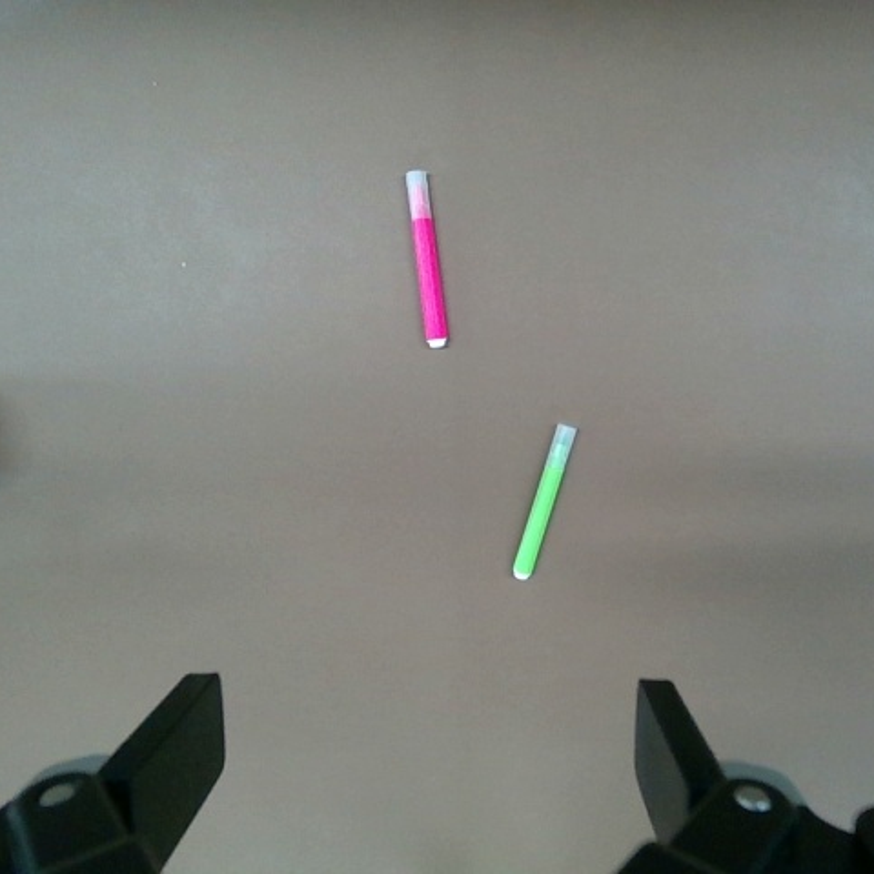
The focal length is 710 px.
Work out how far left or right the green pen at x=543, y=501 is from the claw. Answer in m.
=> I'd say 0.063 meters to the right.
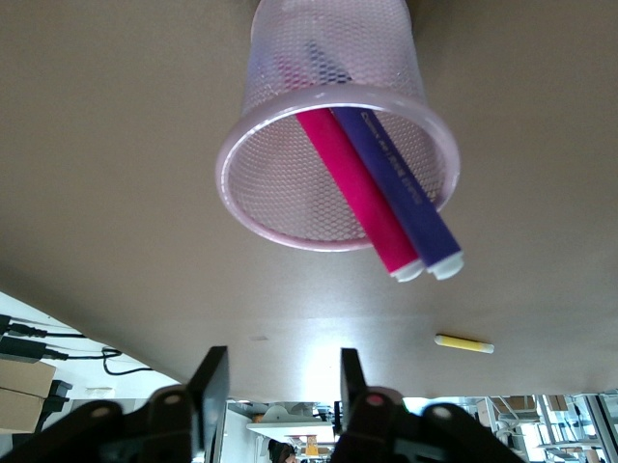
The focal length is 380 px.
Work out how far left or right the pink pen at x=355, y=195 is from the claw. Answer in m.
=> I'd say 0.027 meters to the right.
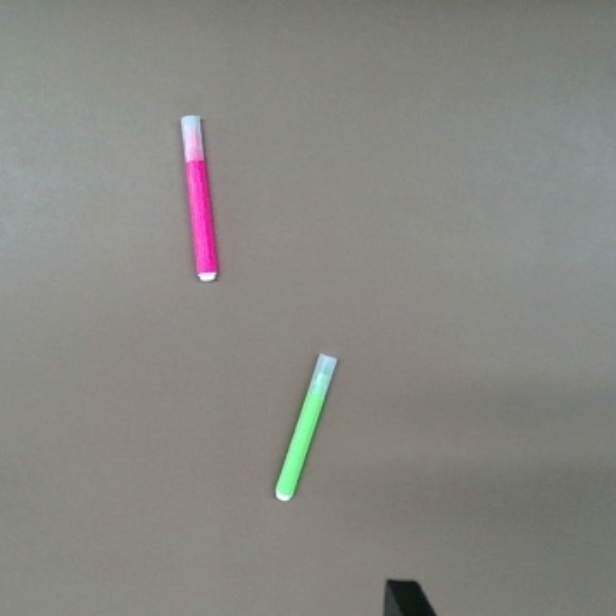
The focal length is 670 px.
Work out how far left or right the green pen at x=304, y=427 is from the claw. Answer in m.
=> I'd say 0.070 meters to the right.
